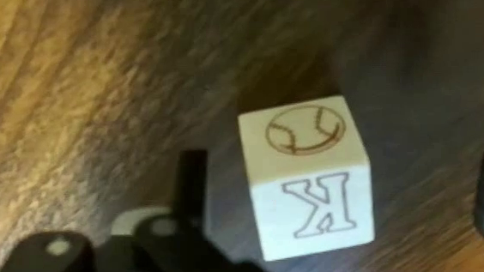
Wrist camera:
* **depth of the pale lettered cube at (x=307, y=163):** 156 mm
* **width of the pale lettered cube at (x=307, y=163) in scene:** 29 mm
